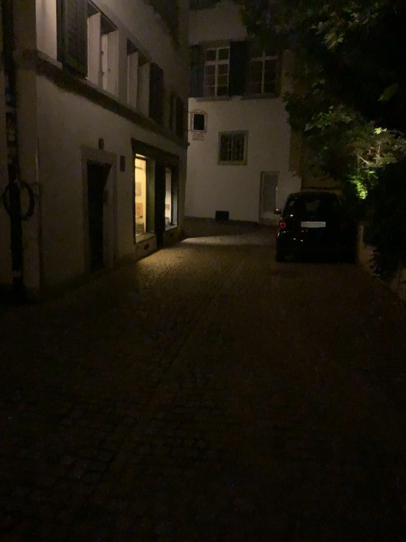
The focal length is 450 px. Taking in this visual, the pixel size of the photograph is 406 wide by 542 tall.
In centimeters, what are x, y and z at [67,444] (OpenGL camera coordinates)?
(-80, -107, -269)

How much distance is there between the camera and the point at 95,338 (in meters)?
4.53

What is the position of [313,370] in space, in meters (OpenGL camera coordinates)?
(0.95, -0.90, -3.86)

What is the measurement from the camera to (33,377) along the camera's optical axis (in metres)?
3.58

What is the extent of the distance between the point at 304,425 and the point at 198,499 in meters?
1.00

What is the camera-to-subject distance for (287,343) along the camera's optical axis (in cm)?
457

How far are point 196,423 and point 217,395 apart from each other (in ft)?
1.44

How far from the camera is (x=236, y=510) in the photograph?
7.16ft

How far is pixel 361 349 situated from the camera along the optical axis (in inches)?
172

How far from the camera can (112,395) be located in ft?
11.0

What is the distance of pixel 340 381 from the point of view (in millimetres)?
3643

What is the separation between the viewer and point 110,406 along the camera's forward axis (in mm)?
3180

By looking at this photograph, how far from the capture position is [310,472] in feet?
8.09

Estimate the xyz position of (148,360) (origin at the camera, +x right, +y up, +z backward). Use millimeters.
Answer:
(-487, -853, -4066)
